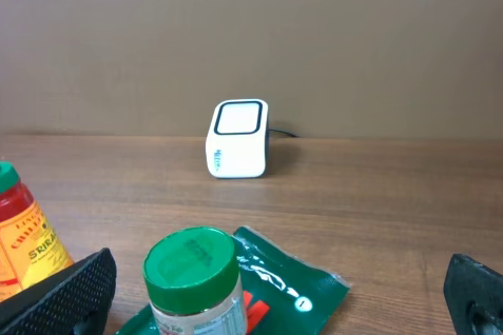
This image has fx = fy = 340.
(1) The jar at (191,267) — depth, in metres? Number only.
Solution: 0.232
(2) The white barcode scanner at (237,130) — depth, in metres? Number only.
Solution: 0.524
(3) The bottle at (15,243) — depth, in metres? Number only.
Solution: 0.253
